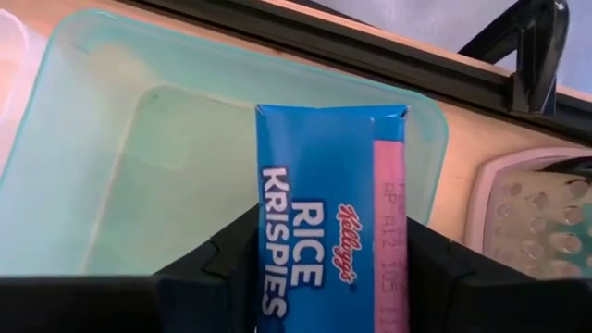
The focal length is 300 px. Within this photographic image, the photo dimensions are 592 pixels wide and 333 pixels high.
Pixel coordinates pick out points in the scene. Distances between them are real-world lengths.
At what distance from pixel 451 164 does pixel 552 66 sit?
0.249 ft

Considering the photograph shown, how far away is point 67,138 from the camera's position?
0.172 meters

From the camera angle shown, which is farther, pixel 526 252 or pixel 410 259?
pixel 526 252

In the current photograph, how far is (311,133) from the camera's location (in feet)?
0.231

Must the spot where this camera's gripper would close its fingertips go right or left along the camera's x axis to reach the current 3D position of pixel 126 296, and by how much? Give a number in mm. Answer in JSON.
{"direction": "left", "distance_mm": 30}

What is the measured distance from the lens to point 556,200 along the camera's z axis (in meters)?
0.144

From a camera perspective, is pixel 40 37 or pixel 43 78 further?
pixel 40 37

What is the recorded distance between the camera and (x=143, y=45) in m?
0.155

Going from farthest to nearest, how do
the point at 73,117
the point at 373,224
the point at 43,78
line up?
the point at 73,117
the point at 43,78
the point at 373,224

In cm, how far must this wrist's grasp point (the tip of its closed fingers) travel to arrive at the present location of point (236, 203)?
9.9

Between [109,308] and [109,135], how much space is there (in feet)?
0.626

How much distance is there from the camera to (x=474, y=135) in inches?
7.89

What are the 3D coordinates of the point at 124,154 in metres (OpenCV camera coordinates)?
(-0.112, -0.007, 0.197)

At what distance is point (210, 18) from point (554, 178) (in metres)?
0.214

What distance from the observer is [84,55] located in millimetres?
152

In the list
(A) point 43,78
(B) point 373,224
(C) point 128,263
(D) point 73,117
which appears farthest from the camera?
(C) point 128,263

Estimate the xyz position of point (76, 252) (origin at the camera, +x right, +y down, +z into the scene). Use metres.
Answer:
(-0.139, 0.056, 0.190)

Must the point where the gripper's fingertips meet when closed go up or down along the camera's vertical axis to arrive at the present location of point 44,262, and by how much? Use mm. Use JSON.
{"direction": "down", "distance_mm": 43}

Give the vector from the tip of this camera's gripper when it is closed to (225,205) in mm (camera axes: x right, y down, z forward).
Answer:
(-55, 8, 86)

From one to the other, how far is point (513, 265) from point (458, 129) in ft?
0.288

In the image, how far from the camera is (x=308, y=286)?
0.068 meters

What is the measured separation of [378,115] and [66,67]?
0.159m

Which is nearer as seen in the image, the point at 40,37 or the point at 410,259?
the point at 410,259

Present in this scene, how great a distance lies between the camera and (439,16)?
3.625 feet

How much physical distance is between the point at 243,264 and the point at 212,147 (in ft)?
0.457

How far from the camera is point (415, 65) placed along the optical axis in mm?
187

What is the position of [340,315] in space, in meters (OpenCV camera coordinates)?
(0.010, 0.034, 0.067)
